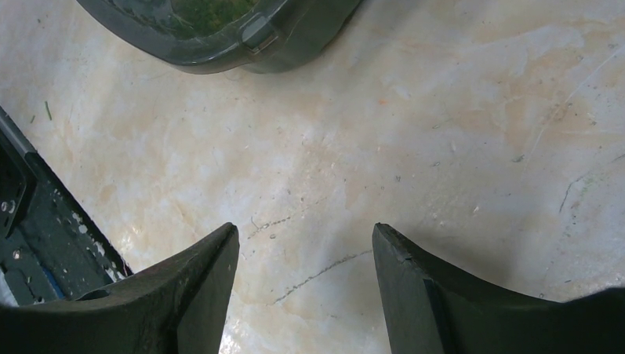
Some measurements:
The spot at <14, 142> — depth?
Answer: 37.6 cm
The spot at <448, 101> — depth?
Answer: 15.4 cm
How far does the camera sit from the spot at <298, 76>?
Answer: 19.7 cm
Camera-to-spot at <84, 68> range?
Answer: 32.2 cm
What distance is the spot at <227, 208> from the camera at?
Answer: 21.2 cm
